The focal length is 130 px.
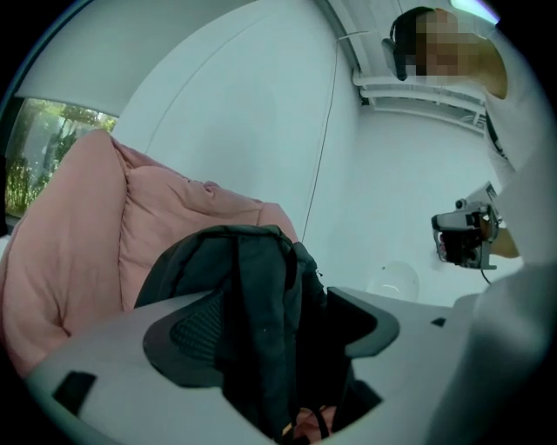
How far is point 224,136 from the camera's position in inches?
12.68

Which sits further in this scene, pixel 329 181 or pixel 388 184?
pixel 388 184

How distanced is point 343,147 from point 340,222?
688mm

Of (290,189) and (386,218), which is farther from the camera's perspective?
(386,218)

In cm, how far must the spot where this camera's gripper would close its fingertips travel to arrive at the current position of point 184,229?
21.2

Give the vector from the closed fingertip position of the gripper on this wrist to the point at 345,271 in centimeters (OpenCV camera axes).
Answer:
(61.7, 39.8, 98.0)

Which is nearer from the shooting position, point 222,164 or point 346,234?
point 222,164

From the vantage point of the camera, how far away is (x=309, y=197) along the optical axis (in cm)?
74.0

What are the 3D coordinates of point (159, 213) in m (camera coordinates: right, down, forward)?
(-0.205, -0.016, 0.183)

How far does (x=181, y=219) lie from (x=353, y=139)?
162.0 cm

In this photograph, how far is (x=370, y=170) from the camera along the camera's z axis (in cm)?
110.4

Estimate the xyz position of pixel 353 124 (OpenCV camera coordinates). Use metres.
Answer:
(0.790, -1.023, 1.069)

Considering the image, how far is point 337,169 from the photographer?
95.0 cm

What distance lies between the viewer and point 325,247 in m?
1.162

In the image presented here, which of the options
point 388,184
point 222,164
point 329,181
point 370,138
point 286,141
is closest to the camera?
point 222,164

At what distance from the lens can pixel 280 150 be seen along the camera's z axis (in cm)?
49.2

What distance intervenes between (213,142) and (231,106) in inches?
5.13

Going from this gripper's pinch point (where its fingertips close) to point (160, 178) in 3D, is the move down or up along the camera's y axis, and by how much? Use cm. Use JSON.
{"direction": "up", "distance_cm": 13.6}

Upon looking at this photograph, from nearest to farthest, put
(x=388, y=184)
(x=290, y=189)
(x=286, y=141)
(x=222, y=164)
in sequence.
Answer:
(x=222, y=164)
(x=286, y=141)
(x=290, y=189)
(x=388, y=184)

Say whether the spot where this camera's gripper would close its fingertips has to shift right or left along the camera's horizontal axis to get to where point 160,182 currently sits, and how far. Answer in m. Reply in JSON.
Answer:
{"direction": "left", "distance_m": 0.223}

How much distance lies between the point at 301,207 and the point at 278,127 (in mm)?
408

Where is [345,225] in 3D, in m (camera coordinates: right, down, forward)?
(0.638, 0.027, 1.169)

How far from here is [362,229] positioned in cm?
107.8

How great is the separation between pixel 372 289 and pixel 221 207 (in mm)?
1043

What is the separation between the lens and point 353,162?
1.206 m

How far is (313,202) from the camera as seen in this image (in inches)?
31.03

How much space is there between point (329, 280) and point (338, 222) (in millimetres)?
560
